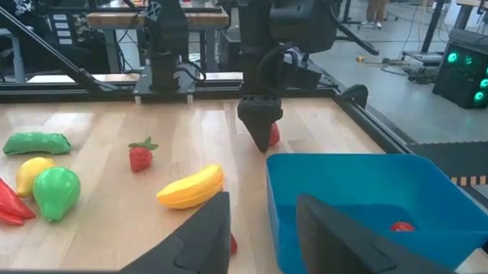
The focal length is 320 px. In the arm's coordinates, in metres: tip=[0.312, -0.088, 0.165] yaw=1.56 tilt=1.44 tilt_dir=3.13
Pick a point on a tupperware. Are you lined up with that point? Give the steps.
Tupperware: pixel (377, 216)
Spot straight below the gripper: below the picture
Offset right in the picture ~ 0.168 m
Offset up in the picture ~ 0.209 m
Picture right, in the arm's axes = (cos(yaw), sin(yaw)) = (cos(1.56), sin(1.56)) = (0.011, 1.000)
Picture up, in the arm's axes = (-sin(yaw), cos(yaw)) = (-1.000, 0.011)
Move = offset right * picture right + offset up * picture up = 0.168 * (0.011, 1.000) + 0.209 * (-1.000, 0.011) = (-0.207, 0.170) m
Goal = tip + move = (0.312, -0.088) + (-0.207, 0.170) = (0.105, 0.082) m
Distance to move = sqrt((-0.207)**2 + 0.170**2) = 0.268 m
Lined up (within 0.02 m)? 0.268 >= 0.02, so no
